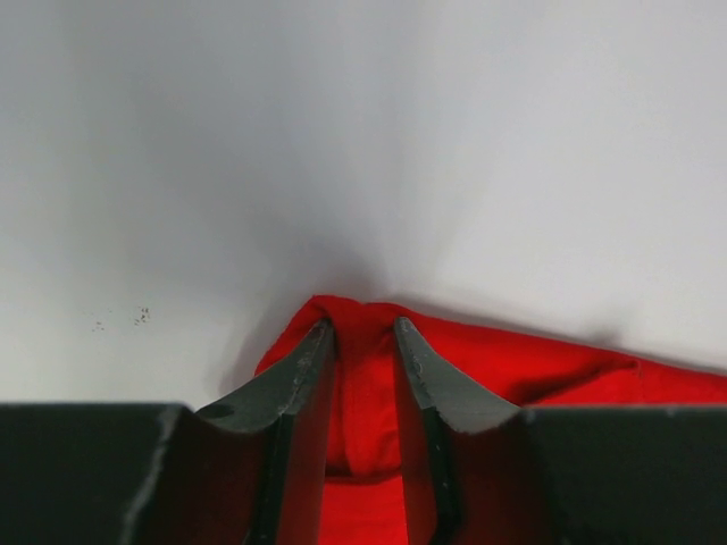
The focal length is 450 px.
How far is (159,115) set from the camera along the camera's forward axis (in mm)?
118

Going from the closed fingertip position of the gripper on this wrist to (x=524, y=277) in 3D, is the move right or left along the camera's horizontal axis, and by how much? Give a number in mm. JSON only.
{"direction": "right", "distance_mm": 61}

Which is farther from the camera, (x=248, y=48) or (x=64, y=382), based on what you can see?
(x=64, y=382)

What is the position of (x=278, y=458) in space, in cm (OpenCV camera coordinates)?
(-1.1, 2.6, 6.1)

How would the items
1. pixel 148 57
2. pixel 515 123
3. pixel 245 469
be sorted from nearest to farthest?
pixel 245 469 < pixel 148 57 < pixel 515 123

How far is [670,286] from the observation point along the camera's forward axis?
17.4 centimetres

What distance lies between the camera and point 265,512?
0.062m

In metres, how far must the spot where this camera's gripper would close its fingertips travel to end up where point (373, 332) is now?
0.007

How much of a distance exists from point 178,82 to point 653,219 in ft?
0.526

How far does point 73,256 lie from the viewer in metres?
0.134

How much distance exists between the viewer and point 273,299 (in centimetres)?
15.1

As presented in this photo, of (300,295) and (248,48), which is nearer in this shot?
(248,48)

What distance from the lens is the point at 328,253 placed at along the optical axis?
0.146 m

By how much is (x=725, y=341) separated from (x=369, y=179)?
18.2 cm

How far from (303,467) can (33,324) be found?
11.6 cm

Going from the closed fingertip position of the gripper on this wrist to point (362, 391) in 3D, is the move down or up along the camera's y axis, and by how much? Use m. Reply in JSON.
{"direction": "down", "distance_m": 0.026}

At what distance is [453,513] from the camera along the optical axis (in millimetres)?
62

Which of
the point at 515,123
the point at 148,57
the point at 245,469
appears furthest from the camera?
the point at 515,123

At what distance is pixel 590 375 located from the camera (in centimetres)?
17.9

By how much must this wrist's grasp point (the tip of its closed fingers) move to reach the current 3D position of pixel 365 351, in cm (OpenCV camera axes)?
(0.3, 1.1, 0.3)

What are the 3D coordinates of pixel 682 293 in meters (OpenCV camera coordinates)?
(0.130, 0.010, 0.177)

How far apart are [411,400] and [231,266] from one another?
3.07 inches

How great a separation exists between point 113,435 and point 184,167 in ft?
0.348

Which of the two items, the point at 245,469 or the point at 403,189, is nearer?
the point at 245,469

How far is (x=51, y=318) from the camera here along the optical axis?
14.3 cm

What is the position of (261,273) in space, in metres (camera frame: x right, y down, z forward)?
(-0.033, 0.001, 0.145)

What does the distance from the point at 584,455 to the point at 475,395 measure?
0.052 m
